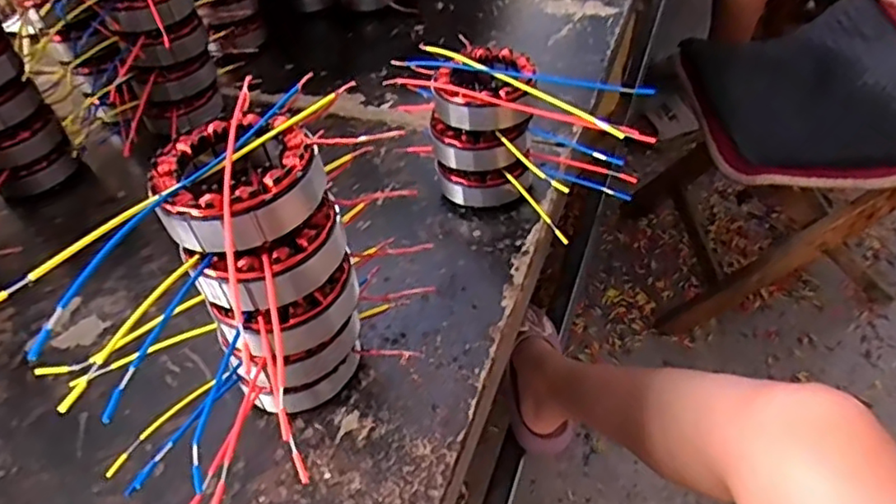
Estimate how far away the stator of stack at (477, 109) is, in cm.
51.3
